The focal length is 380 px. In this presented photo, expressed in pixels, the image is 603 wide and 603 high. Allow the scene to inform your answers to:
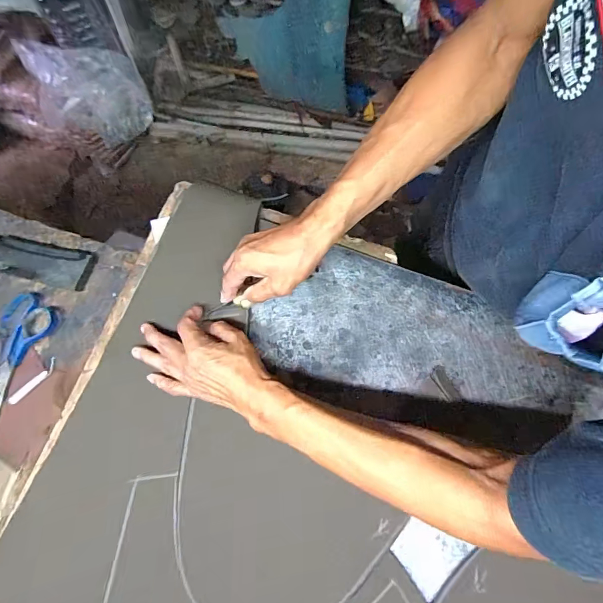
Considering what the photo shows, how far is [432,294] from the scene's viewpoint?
459mm

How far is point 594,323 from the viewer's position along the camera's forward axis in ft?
0.800

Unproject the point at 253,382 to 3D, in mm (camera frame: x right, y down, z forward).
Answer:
(-46, 80, 380)

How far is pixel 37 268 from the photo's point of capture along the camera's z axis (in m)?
0.533

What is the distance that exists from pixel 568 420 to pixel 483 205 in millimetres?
261

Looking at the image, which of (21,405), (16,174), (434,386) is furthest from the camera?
(16,174)

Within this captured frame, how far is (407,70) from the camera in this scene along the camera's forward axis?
1415mm

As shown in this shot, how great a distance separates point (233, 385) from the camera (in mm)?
387

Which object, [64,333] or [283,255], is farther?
[64,333]

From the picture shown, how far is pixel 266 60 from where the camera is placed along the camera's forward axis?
4.873ft

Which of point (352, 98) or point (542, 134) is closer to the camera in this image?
point (542, 134)

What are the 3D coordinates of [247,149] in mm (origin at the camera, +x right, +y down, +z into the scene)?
(-228, -653, 1600)

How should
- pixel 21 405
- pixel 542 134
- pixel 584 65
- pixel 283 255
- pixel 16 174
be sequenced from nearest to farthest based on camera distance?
pixel 584 65 → pixel 542 134 → pixel 283 255 → pixel 21 405 → pixel 16 174

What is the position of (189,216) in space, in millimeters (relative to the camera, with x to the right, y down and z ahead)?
(-151, -116, 515)

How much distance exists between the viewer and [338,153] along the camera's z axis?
156.1 centimetres

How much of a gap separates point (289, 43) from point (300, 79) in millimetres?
128

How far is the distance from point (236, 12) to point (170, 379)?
1.505 metres

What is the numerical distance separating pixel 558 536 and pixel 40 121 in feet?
6.569

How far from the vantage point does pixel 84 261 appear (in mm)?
525

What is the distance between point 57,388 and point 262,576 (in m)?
0.335

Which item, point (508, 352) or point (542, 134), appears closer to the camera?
point (542, 134)

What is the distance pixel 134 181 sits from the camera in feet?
5.227

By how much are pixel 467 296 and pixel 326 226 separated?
21.1cm
